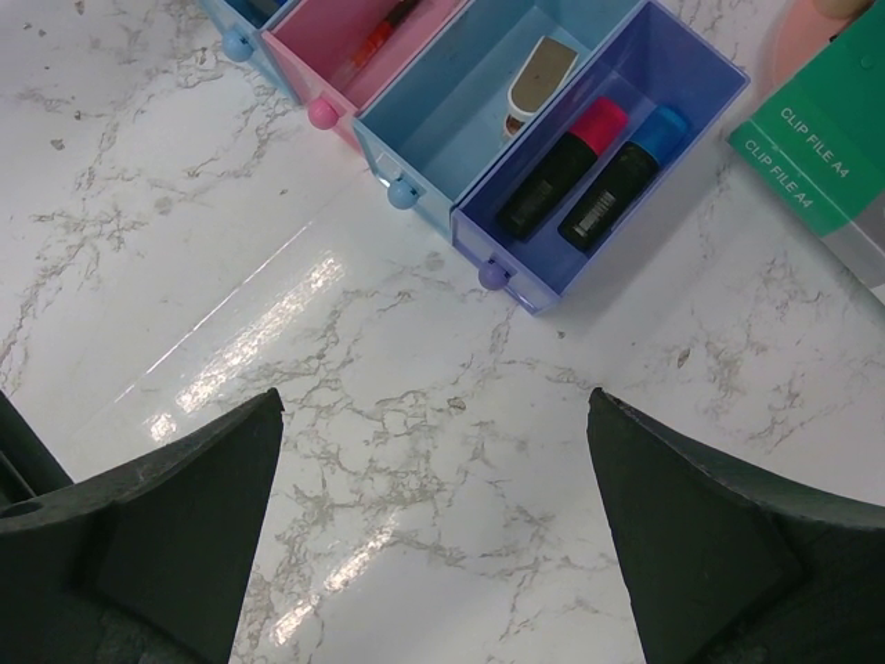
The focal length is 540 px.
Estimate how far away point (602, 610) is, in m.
0.340
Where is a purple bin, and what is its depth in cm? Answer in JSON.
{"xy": [609, 152], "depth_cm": 35.7}
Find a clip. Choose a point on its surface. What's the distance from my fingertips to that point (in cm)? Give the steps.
Where the fingertips would meet: pixel (433, 408), depth ≈ 14.9 cm
Clip: pixel (537, 76), depth ≈ 32.9 cm
Ahead = object depth − fingertip depth = 32.9 − 14.9 = 18.0 cm
Right of the fingertips ≈ 6.1 cm
Down from the fingertips ≈ -17.8 cm
Total distance = √(ahead² + right² + down²) = √(18.0² + 6.1² + (-17.8)²) = 26.0 cm
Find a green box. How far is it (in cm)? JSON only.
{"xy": [830, 125], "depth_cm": 31.3}
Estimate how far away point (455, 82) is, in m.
0.362
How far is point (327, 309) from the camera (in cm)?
36.4
